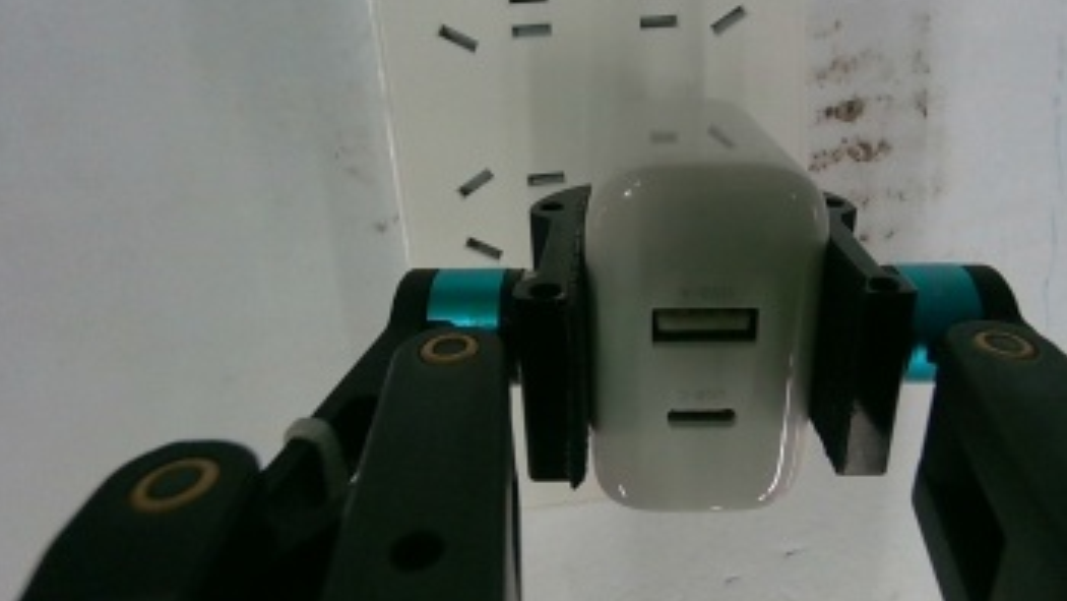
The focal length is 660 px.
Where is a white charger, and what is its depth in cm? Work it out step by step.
Location: (705, 215)
Edge pixels: (592, 305), (815, 305)
Apparent size = 815 - 592 = 223 px
Physical size ~ 3.0 cm
Depth = focal length * physical size / apparent size = 660 * 3.0 / 223 = 8.9 cm
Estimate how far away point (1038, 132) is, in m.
0.174
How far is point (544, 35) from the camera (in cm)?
12.8
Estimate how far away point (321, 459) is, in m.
0.069
